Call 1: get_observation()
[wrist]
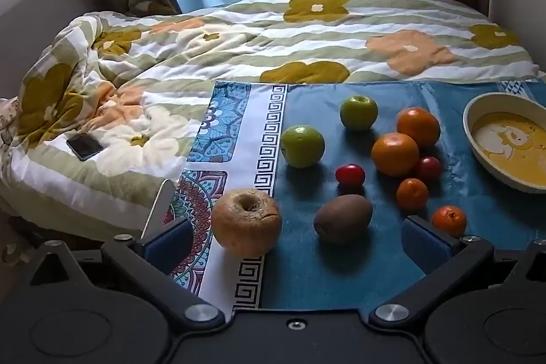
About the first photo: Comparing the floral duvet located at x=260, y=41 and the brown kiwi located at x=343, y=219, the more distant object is the floral duvet.
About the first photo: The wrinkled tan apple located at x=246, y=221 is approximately seven centimetres in width.
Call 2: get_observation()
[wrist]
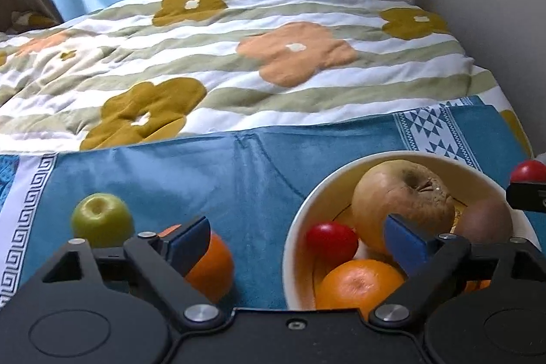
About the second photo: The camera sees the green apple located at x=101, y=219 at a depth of twenty-one centimetres.
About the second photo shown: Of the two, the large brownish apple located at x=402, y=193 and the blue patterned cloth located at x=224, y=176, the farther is the blue patterned cloth.
